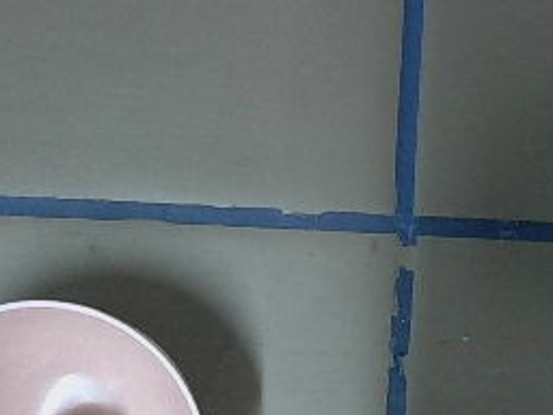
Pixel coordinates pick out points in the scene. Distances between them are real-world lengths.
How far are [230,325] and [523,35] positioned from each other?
20.8cm

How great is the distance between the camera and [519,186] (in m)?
0.503

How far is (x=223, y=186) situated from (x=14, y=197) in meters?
0.108

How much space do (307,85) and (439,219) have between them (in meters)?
0.095

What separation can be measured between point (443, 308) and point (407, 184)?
0.215 ft

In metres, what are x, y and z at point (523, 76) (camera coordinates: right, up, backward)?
(0.123, 0.065, -0.501)

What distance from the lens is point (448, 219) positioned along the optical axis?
0.505 meters

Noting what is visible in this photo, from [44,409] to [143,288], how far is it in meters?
0.080

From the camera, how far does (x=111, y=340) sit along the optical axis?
19.13 inches

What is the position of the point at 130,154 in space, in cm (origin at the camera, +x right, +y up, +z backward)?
(-7.4, 2.7, -51.5)

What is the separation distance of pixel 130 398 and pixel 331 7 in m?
0.222

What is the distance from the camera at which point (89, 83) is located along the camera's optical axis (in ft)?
1.692

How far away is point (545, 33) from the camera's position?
0.500 meters

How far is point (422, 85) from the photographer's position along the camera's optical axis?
19.88 inches

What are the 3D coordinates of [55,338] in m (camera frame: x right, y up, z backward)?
(-0.110, -0.065, -0.498)

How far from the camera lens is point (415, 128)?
50.5 centimetres

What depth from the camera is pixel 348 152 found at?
1.667 feet

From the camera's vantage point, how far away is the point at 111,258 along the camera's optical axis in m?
0.518
